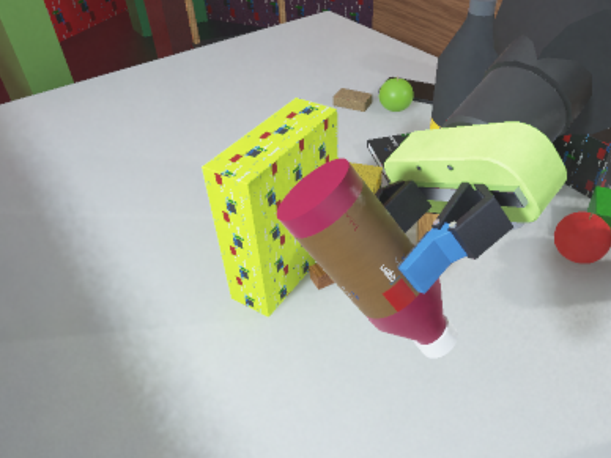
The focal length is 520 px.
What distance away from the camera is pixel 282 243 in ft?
2.00

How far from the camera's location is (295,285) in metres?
0.68

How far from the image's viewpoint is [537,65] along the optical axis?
0.36 metres

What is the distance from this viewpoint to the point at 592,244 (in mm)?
637

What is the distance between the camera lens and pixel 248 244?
57.3cm

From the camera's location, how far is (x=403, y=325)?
33.6cm

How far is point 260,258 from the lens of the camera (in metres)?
0.58

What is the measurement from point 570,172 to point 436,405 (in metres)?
0.46

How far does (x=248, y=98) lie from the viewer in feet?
3.53

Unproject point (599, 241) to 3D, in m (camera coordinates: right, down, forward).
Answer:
(0.372, 0.016, 0.636)

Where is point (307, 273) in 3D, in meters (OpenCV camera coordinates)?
(0.004, 0.059, 0.698)

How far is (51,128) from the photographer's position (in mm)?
1022

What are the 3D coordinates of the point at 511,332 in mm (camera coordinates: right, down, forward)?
(244, 124, 606)
